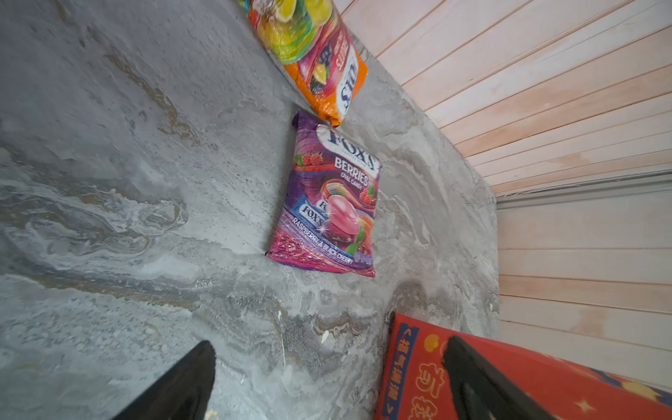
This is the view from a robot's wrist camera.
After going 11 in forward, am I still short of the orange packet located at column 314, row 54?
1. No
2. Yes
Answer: 1
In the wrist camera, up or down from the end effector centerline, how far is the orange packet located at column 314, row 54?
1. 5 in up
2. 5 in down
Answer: 1
